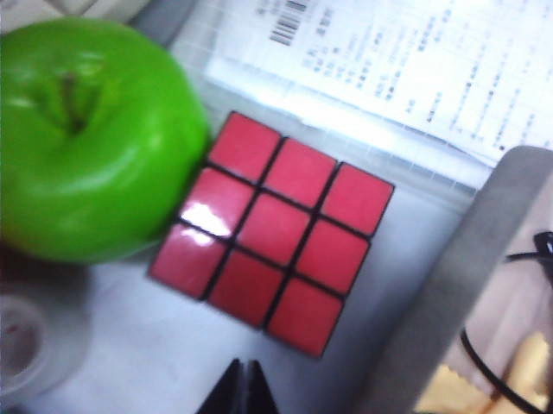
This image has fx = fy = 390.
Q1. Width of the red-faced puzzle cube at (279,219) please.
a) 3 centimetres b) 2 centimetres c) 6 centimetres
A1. c

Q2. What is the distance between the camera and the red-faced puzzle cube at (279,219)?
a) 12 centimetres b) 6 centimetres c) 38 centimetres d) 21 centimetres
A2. a

